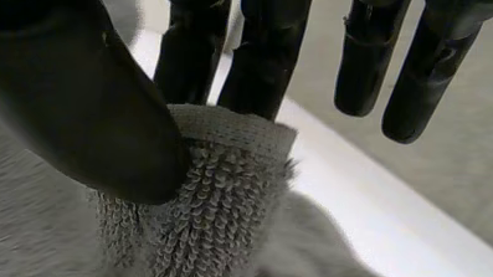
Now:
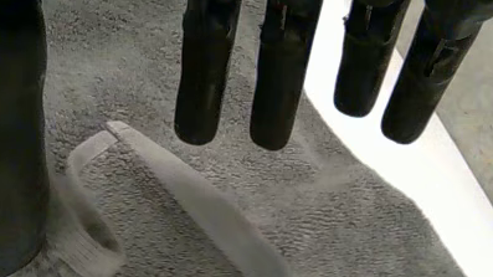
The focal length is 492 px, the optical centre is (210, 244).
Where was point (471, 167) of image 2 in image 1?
[400, 177]
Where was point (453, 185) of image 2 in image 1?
[396, 203]
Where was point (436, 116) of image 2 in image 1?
[347, 142]
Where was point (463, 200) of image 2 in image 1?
[412, 214]
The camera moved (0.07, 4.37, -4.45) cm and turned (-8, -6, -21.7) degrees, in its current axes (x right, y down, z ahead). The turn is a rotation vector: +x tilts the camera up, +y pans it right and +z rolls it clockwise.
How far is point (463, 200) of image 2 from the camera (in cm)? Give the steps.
In image 1: (412, 214)
Lens distortion: small
Corrected for the turn = (412, 214) rotated by (8, 6, 21.7) degrees = (486, 235)
Parallax in y = 235 − 200 = 35 px
Pixels from centre = 235 − 244 = -9 px
Depth = (focal length × move down − pixels from centre × move ahead) / parallax = (492 × 4.37 − (-9) × (-4.45)) / 35 = (2150.04 − 40.05) / 35 = 2109.99 / 35 = 60.3 cm
